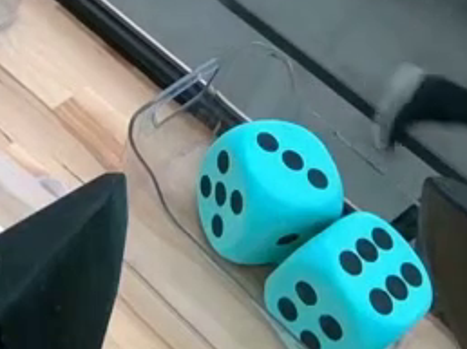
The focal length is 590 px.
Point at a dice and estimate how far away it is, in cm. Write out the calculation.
Pixel: (270, 179)
Edge pixels: (205, 231), (322, 145)
Apparent size = √((322 - 205)² + (231 - 145)²) = 145 px
Actual size ≈ 10.6 cm
Depth = focal length × actual size / apparent size = 590 × 10.6 / 145 = 43.1 cm
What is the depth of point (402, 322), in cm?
36.3
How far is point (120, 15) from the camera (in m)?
0.550
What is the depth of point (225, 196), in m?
0.416
